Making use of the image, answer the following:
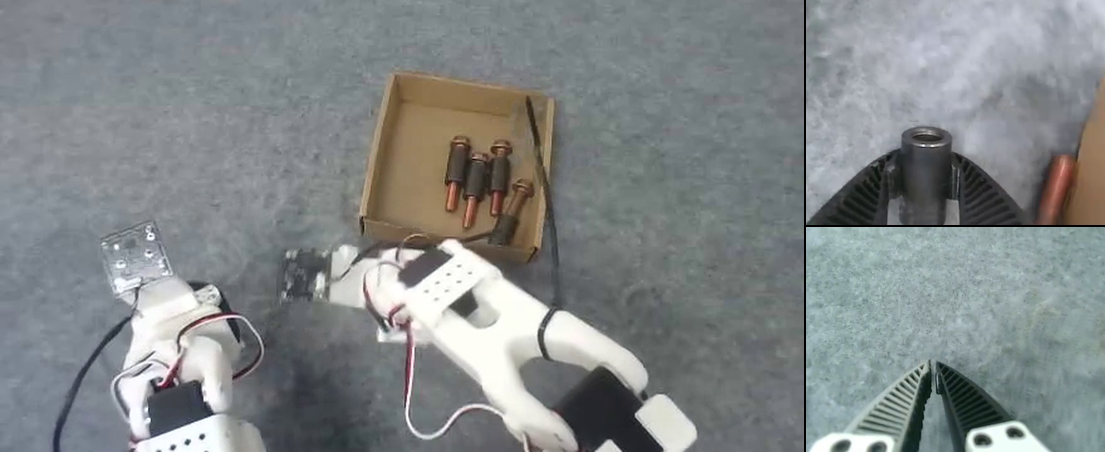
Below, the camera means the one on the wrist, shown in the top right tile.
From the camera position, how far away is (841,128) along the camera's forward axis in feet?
0.364

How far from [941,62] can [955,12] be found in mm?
18

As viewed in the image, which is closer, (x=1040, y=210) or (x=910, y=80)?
(x=910, y=80)

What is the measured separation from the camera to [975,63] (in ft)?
0.379

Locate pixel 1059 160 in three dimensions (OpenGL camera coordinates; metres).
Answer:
(0.043, -0.020, -0.129)

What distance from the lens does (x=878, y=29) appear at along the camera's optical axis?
0.105 meters

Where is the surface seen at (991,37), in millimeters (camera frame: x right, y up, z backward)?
(13, 28, -114)

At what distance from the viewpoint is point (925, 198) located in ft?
0.360

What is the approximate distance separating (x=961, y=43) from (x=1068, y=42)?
0.043 meters

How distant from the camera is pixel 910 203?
111 millimetres

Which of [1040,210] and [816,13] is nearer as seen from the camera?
[816,13]

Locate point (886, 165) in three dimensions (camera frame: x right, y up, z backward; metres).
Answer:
(-0.025, -0.019, -0.112)

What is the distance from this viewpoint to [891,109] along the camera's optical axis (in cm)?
11.3

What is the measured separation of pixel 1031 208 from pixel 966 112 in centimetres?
5.5

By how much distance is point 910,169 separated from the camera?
107 millimetres

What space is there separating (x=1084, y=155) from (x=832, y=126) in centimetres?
9.9

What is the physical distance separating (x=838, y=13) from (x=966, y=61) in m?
0.047

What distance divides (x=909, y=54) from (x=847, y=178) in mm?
52

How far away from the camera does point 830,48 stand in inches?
4.07

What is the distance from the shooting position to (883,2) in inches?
4.07

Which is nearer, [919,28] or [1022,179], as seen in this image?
[919,28]
